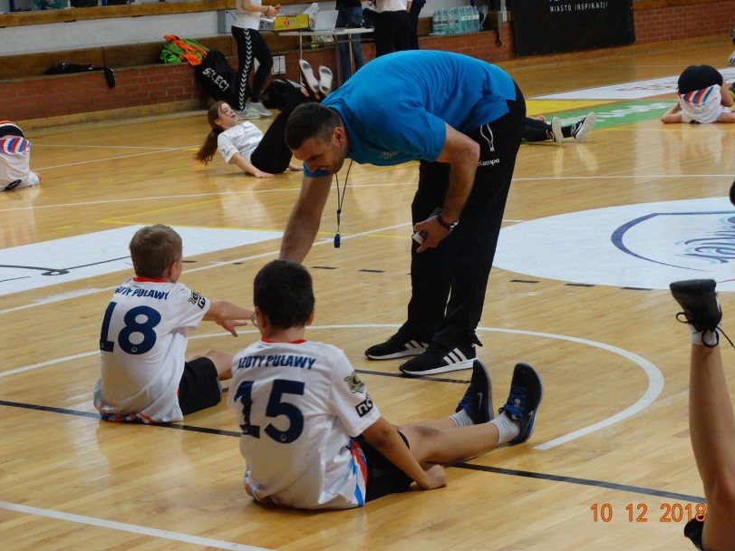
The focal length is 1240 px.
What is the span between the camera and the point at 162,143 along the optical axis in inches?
574

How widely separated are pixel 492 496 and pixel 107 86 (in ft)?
47.5

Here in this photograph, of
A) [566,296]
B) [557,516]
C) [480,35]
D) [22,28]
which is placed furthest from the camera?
[480,35]

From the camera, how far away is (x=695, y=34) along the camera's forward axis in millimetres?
25465

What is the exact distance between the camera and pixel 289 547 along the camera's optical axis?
347cm

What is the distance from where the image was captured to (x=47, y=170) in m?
12.8

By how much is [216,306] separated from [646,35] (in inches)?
827

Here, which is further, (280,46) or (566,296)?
(280,46)

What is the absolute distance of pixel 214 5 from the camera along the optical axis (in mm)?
18723

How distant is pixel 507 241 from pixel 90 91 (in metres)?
10.6

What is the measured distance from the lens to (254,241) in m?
8.51

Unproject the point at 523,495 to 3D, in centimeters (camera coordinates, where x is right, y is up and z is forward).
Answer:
(47, -66, 375)

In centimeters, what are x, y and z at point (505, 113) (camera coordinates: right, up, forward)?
(57, 67, 513)

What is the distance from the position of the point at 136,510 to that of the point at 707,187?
648cm

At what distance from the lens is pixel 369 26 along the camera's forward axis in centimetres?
1792

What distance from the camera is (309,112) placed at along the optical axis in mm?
4379

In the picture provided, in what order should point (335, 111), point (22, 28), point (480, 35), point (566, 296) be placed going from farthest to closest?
1. point (480, 35)
2. point (22, 28)
3. point (566, 296)
4. point (335, 111)

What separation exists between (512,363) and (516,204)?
4153 mm

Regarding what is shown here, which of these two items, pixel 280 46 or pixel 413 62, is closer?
pixel 413 62

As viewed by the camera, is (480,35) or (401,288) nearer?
(401,288)

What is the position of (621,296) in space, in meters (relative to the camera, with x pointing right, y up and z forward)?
(1.28, -0.11, 6.27)

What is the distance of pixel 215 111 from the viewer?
11.3m

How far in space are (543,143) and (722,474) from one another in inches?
416
